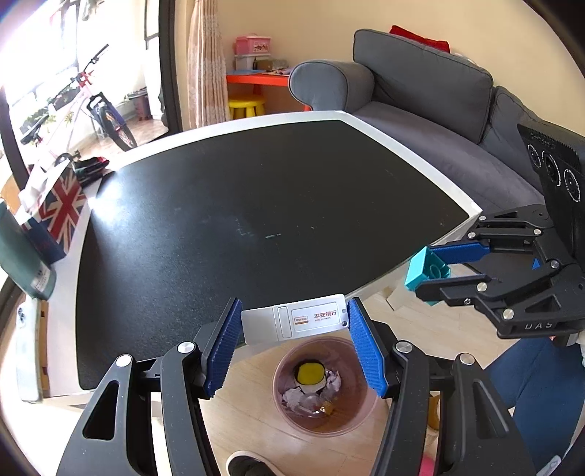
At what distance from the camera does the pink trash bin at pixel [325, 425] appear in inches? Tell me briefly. Approximately 16.0 inches.
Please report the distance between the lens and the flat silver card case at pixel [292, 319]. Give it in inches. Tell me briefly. 4.4 inches or so.
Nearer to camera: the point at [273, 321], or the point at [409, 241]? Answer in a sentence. That would be the point at [273, 321].
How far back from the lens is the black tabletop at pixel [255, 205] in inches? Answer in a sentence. The depth is 11.7 inches.
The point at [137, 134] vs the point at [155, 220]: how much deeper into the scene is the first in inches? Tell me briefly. About 49.1 inches further away.
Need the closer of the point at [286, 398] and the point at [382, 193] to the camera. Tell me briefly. Looks like the point at [382, 193].
